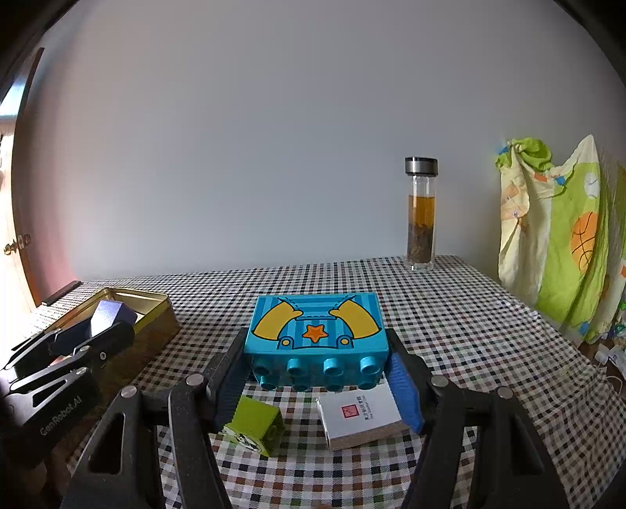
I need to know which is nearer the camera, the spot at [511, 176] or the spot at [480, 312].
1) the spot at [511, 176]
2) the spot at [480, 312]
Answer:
2
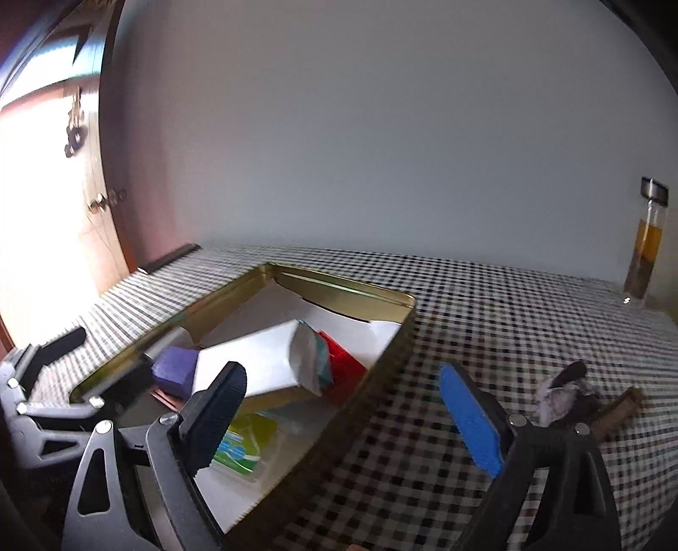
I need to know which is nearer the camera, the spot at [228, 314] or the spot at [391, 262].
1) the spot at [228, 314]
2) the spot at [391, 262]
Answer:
1
